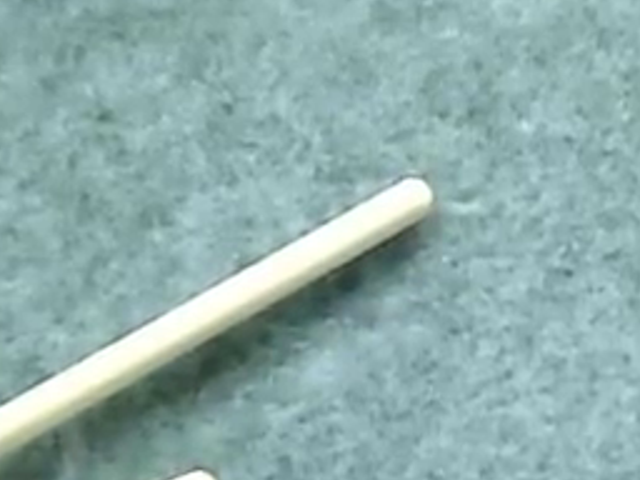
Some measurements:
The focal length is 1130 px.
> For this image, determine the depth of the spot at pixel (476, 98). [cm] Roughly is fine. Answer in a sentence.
I'd estimate 23 centimetres.
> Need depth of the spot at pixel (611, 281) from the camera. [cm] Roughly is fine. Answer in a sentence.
I'd estimate 22 centimetres.
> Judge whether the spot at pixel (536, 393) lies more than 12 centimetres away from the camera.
yes
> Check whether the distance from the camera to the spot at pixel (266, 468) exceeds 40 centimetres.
no
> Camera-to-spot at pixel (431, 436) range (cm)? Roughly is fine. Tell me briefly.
About 22 centimetres from the camera.
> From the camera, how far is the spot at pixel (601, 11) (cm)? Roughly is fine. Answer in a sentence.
The camera is 23 centimetres from the spot at pixel (601, 11).
